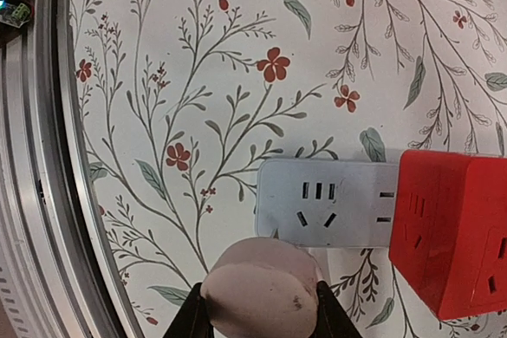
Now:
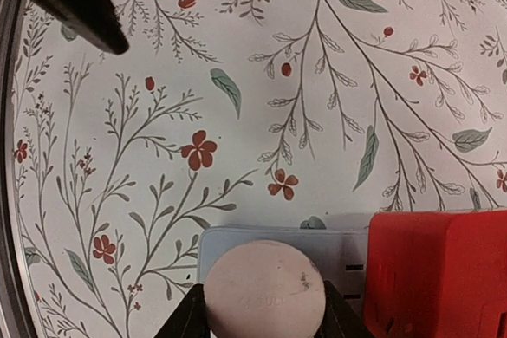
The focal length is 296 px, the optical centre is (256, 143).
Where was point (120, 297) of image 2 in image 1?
[193, 202]
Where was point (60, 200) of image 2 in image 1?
[131, 113]
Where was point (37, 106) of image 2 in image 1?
[101, 26]
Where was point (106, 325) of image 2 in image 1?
[175, 230]
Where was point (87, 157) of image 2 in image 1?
[160, 71]
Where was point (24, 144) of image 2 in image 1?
[88, 63]
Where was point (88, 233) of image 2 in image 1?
[162, 142]
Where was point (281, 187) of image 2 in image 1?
[345, 100]
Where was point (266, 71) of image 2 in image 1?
[333, 0]
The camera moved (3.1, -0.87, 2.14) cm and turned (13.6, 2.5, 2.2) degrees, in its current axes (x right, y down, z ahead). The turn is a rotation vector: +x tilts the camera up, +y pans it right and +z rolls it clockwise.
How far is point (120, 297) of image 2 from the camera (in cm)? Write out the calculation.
In image 1: (193, 202)
Lens distortion: too large to triangulate
Depth by eye ≈ 13.4 cm
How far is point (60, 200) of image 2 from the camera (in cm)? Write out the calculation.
In image 1: (131, 113)
Lens distortion: too large to triangulate
Depth by eye ≈ 14.7 cm
